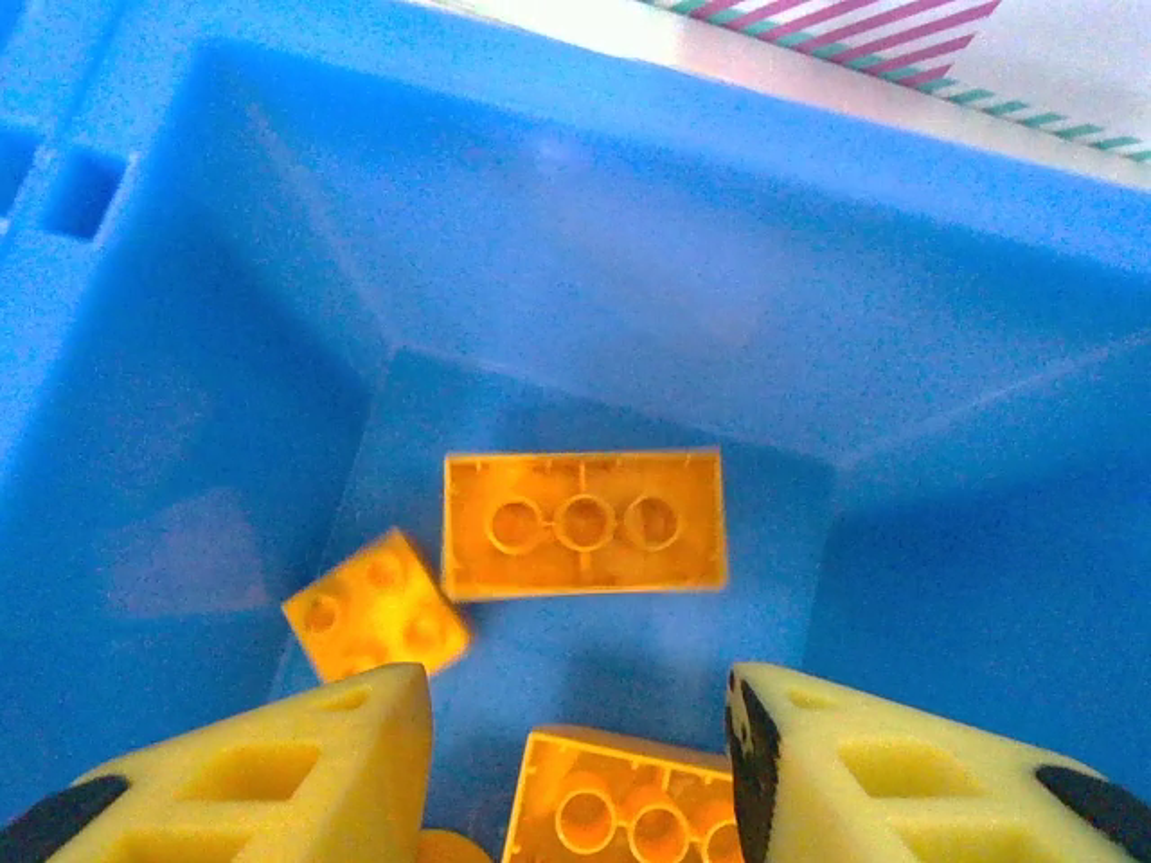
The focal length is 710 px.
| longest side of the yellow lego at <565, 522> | 2.4 inches |
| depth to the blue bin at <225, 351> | 4.2 inches |
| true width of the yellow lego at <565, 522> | 1.2 inches |
